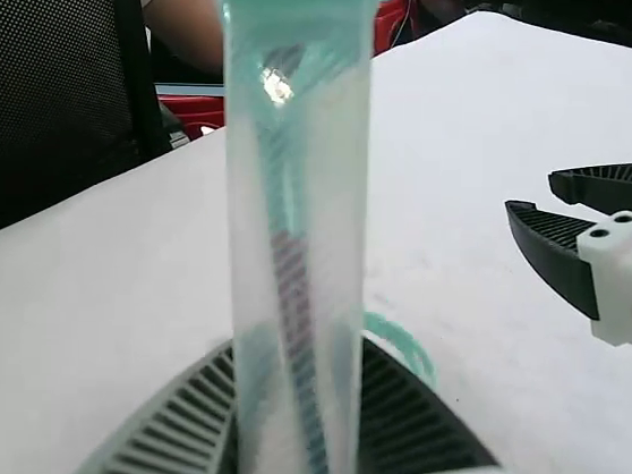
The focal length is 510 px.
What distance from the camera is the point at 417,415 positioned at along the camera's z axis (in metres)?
0.132

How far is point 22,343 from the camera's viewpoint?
33.0 centimetres

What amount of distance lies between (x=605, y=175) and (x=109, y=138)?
583 mm

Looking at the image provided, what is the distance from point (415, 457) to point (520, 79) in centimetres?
49.0

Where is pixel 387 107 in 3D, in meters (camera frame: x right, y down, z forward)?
(0.072, -0.130, 0.510)

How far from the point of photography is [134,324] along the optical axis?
1.082ft

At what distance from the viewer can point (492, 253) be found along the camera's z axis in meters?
0.344

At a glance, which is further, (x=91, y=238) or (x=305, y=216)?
(x=91, y=238)

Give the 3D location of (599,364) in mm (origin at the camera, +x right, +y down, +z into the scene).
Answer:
(151, 68, 275)

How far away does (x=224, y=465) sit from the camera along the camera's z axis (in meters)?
0.126

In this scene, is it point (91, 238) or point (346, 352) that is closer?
point (346, 352)

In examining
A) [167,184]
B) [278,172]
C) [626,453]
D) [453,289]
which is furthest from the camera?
[167,184]

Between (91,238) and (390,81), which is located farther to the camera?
(390,81)

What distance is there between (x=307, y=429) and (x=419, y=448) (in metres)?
0.028

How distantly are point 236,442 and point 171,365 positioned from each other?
0.594ft

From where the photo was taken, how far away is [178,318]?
1.082 ft

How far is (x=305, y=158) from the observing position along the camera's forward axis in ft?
0.378

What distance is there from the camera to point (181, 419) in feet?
0.432

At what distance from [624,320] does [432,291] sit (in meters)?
0.178

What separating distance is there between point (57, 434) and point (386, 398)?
0.220 meters

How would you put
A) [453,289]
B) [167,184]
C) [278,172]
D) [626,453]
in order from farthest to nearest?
[167,184] > [453,289] > [626,453] > [278,172]

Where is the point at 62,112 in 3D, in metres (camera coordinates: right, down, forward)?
(-0.290, -0.142, 0.586)

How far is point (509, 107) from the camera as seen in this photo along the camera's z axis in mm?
485
